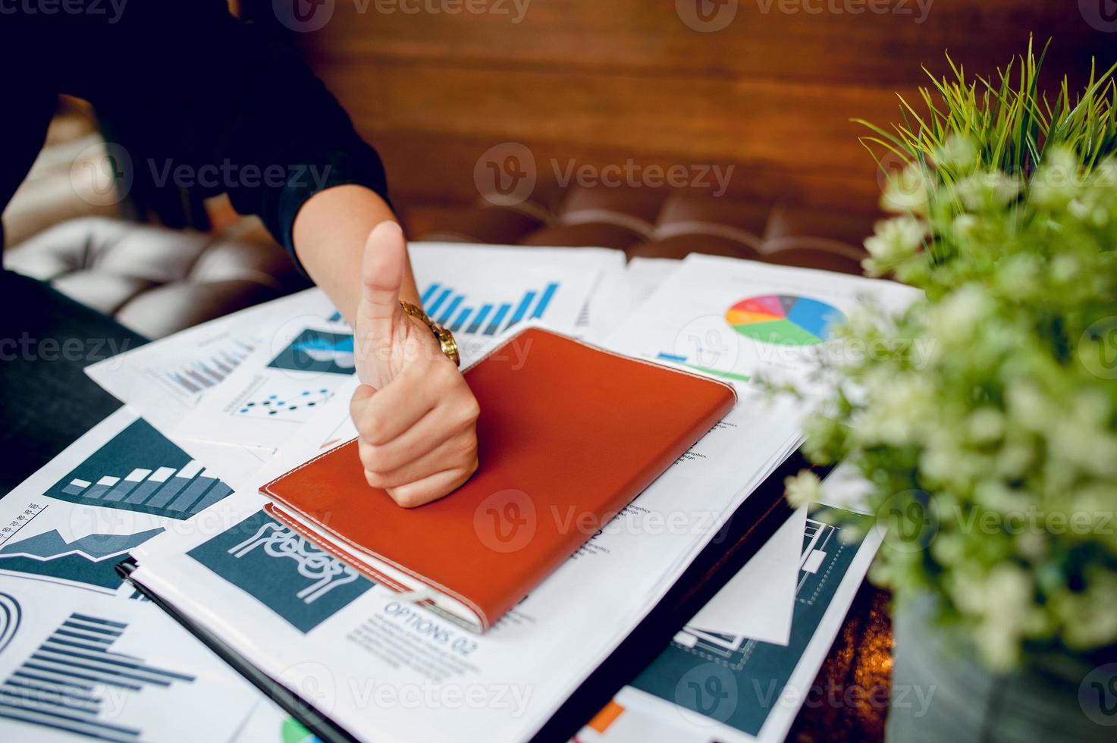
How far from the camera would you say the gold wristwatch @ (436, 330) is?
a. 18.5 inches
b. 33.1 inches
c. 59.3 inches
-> a. 18.5 inches
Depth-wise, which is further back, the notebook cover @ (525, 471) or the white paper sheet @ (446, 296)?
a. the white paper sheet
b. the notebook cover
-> a. the white paper sheet
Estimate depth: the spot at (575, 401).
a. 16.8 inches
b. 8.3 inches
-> a. 16.8 inches
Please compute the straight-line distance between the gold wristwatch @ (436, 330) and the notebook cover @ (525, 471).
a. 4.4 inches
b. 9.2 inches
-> a. 4.4 inches
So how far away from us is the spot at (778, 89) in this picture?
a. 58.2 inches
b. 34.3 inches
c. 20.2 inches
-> b. 34.3 inches
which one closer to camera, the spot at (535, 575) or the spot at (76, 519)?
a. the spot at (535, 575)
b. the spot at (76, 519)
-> a. the spot at (535, 575)
